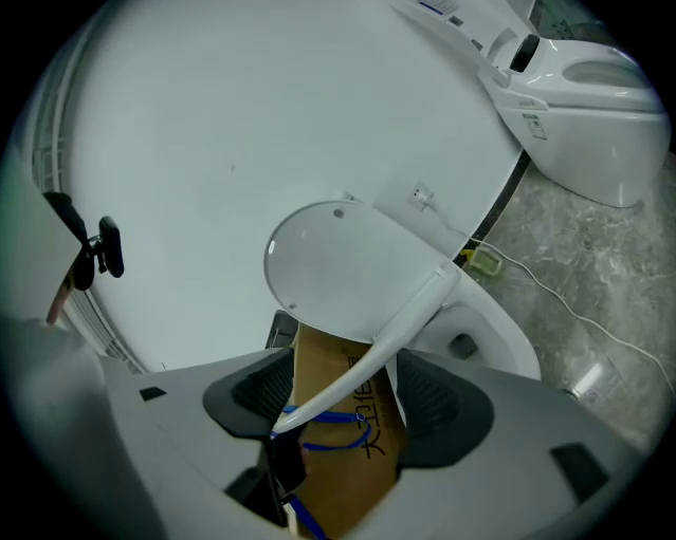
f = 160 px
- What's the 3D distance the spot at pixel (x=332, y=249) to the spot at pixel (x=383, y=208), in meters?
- Around 0.309m, point to point.
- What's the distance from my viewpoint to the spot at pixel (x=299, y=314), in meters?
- Somewhere near 0.439m.
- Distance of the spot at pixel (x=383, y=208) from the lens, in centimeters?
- Roughly 53.1cm from the viewpoint.
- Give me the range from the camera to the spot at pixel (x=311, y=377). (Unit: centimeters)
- Approximately 42.8cm.
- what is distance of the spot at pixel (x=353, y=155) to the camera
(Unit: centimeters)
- Estimated at 43.5cm.
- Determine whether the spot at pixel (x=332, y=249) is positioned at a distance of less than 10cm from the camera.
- no
